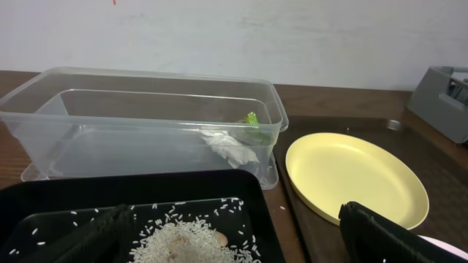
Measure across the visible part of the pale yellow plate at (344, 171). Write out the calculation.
Physical size ≈ 17.5 cm
Edges: (289, 175), (422, 184)
Apparent size = sqrt((422 - 289)^2 + (184 - 175)^2) = 133 px
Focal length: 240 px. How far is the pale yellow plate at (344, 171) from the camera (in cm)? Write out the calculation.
Depth = focal length * physical size / apparent size = 240 * 17.5 / 133 = 31.6 cm
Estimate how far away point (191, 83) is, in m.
0.356
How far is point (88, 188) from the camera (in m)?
0.250
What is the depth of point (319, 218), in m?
0.280
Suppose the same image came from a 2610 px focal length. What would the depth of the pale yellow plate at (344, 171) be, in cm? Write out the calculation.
Depth = focal length * physical size / apparent size = 2610 * 17.5 / 133 = 343.4 cm
